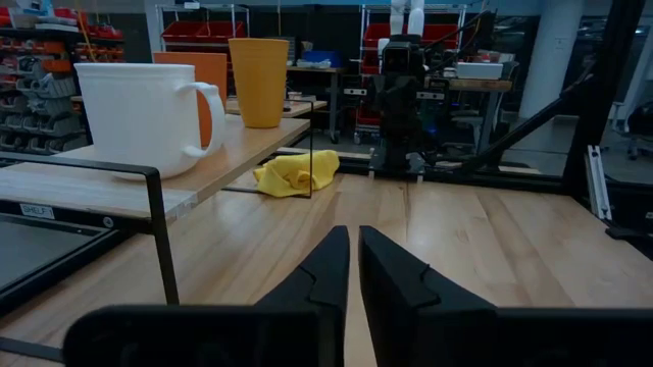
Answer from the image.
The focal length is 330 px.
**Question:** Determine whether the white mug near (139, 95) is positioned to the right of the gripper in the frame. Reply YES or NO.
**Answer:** NO.

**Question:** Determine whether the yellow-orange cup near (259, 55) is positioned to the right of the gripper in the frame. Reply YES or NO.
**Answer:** NO.

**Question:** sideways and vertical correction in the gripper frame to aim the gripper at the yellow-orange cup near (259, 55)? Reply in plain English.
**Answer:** To line the gripper up with the yellow-orange cup near (259, 55) in its own frame, it should move 10.9 centimetres to the left and 7.1 centimetres up.

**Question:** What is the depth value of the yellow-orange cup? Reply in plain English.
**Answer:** In camera coordinates, the yellow-orange cup has a depth of 46.2 centimetres.

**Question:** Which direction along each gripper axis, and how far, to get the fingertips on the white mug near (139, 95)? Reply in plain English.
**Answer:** The fingertips will meet the white mug near (139, 95) after a gripper-frame move of 15.1 centimetres to the left, 3.6 centimetres up and 15.5 centimetres forward.

